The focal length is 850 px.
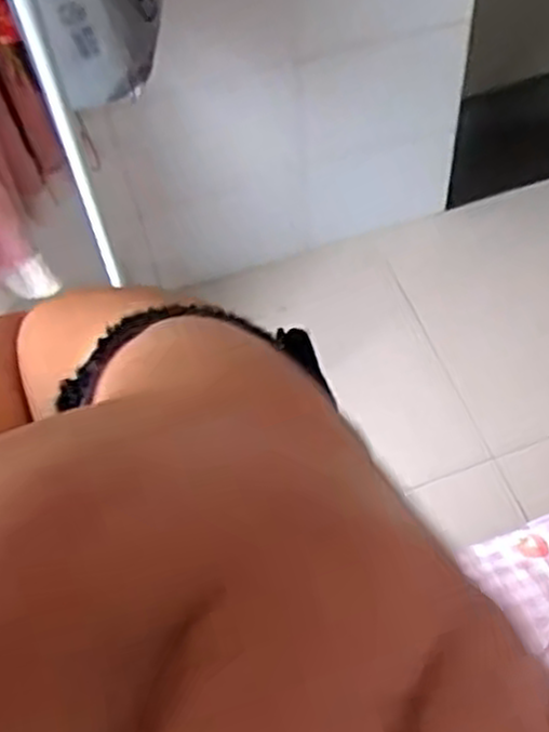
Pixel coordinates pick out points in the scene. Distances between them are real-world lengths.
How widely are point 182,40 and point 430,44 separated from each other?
41.8 centimetres

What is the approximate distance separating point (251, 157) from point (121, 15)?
60.6 centimetres

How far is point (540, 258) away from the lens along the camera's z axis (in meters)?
1.733

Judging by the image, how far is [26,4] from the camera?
0.811 metres

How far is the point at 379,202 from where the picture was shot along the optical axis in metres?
1.674

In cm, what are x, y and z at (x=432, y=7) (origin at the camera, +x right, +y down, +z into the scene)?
(26.2, -59.0, 136.9)

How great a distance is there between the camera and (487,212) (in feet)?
5.851

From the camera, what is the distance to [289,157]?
5.234 ft

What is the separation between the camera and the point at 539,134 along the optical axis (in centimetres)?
176.5

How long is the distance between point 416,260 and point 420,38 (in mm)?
476

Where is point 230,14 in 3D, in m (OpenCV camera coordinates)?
(-0.067, -0.563, 1.361)

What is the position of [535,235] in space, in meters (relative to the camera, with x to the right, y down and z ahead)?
(0.555, -0.278, 1.750)

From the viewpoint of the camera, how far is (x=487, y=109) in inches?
72.47

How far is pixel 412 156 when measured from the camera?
159.3cm

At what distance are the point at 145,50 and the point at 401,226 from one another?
2.779ft

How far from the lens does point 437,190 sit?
5.447 feet

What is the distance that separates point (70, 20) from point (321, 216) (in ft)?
2.763
